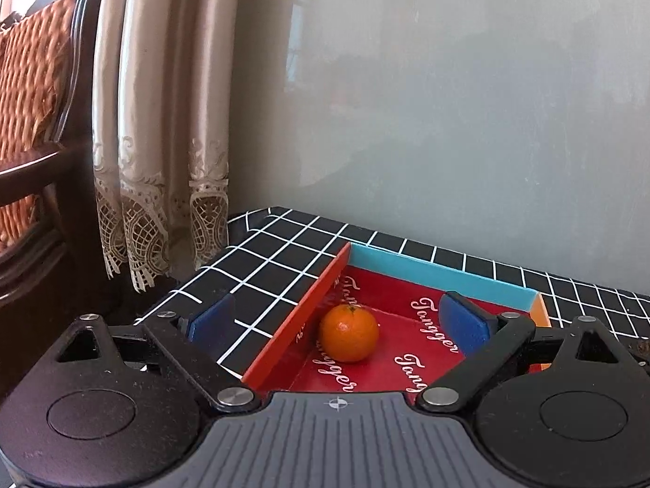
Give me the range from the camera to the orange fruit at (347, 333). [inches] about 8.7 inches
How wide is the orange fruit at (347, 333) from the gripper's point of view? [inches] about 1.6 inches
